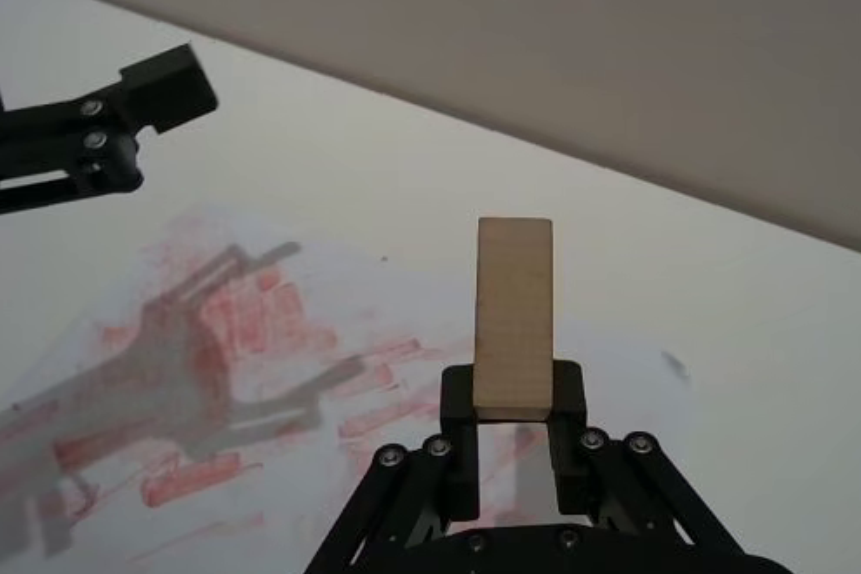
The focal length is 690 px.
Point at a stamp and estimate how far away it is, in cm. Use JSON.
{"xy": [515, 312], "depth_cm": 16.2}
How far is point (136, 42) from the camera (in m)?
0.46
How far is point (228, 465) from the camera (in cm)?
29.0
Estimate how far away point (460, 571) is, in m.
0.10
